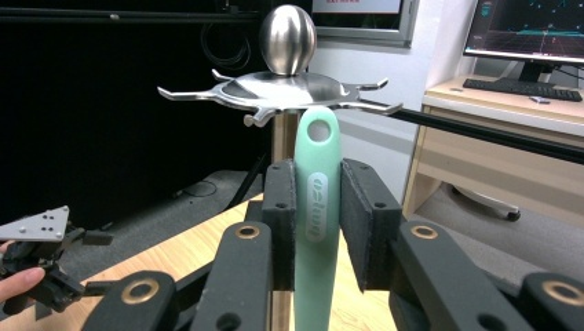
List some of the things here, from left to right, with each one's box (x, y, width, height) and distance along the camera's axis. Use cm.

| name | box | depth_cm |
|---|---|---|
| wooden desk | [0, 203, 395, 128] | 59.7 |
| wooden desk | [404, 77, 180, 151] | 118.6 |
| black keyboard | [463, 79, 120, 23] | 137.0 |
| computer monitor | [463, 0, 121, 83] | 132.0 |

